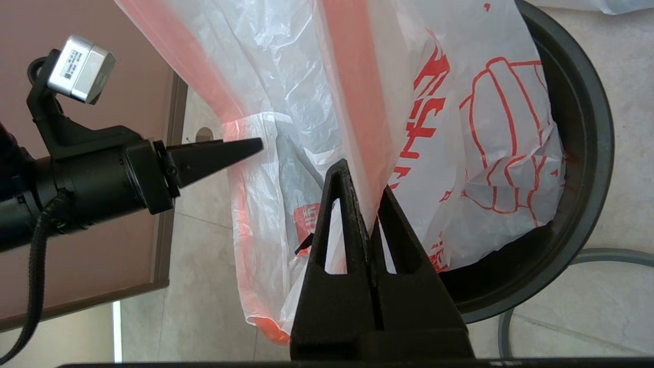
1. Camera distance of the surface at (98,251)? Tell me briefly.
It's roughly 67.1 cm from the lens.
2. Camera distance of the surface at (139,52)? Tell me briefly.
It's roughly 68.7 cm from the lens.
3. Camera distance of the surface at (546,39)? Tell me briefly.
It's roughly 20.1 cm from the lens.
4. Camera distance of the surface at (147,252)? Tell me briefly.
It's roughly 76.4 cm from the lens.
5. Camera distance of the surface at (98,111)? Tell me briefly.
It's roughly 63.8 cm from the lens.
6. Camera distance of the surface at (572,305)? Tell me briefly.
It's roughly 40.2 cm from the lens.
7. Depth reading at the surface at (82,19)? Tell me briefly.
Close to 59.0 cm.
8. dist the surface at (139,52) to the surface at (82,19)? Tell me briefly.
Roughly 11.2 cm in a straight line.
